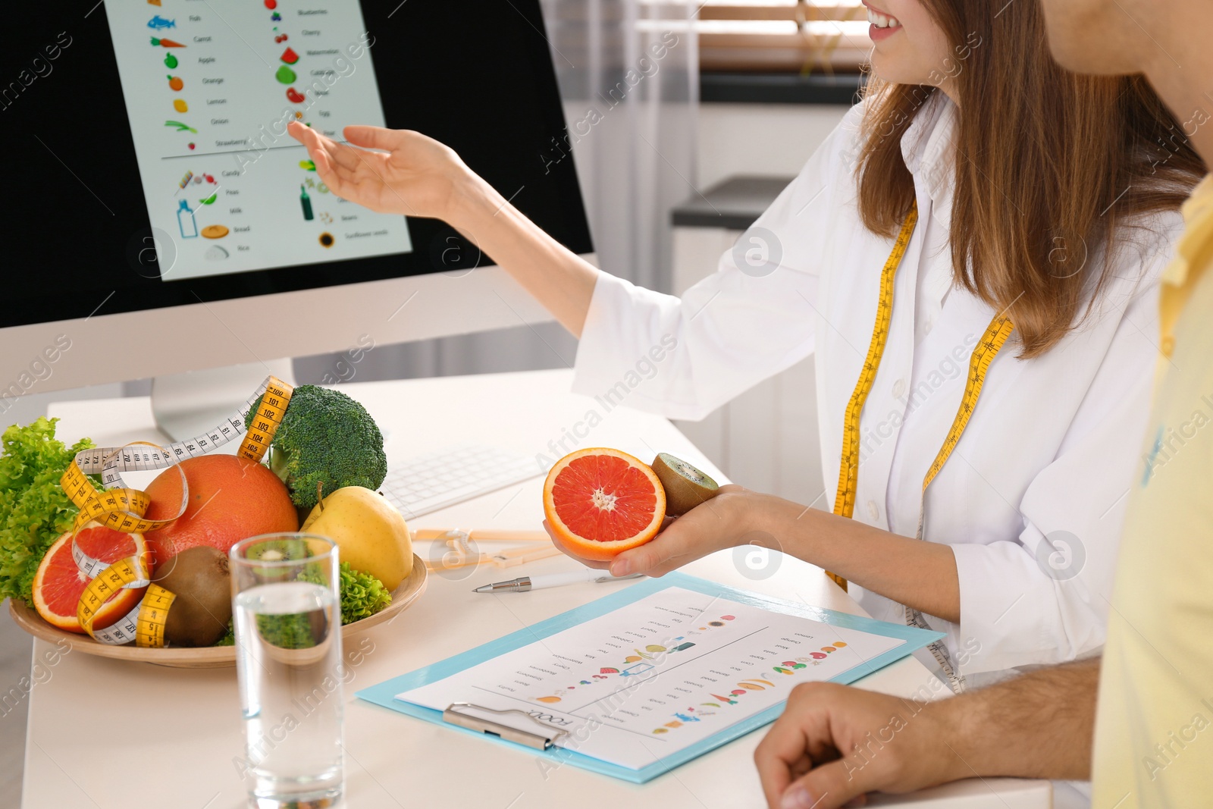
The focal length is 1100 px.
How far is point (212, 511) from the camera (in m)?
0.90
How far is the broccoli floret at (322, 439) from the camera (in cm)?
98.8
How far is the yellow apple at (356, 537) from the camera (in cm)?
93.8
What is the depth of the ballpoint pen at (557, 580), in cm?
104.0
